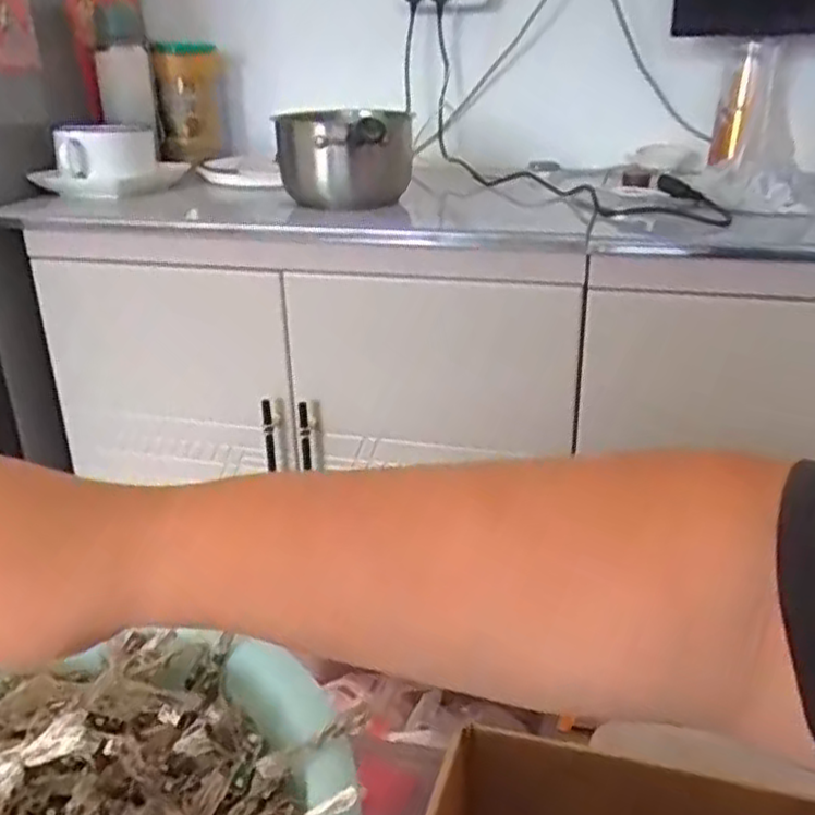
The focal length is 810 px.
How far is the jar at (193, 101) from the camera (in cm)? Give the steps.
Opposite edges: (186, 43), (192, 160)
Real span ≈ 20.3 cm
Apparent span = √((192 − 186)² + (160 − 43)²) = 117 px
Depth = focal length × real span / apparent span = 810 × 20.3 / 117 = 140.5 cm
